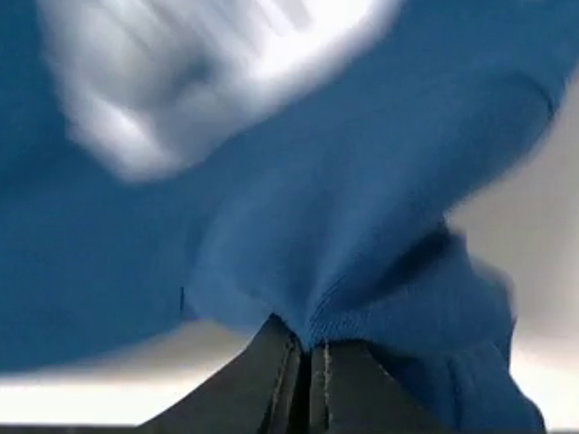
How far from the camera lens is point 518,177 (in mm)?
313

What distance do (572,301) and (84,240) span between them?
0.225 meters

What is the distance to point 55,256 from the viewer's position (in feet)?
1.072

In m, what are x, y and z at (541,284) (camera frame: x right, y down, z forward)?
(0.115, 0.031, 0.304)

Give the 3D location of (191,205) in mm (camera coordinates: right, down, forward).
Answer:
(-43, -5, 311)

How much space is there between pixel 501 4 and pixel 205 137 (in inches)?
5.60

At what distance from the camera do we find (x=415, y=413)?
0.083 m

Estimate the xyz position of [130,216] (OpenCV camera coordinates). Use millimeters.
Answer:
(-73, 0, 323)

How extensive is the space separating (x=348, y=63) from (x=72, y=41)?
0.134 m

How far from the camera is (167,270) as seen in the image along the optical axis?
31.4 cm

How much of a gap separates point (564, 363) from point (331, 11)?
18.8cm

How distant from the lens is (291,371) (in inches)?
3.92

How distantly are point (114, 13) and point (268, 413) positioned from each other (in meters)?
0.282

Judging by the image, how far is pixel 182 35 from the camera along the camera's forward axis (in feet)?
1.057

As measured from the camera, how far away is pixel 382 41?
0.963 ft

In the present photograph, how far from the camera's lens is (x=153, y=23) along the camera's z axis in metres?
0.324

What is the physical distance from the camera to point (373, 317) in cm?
12.1
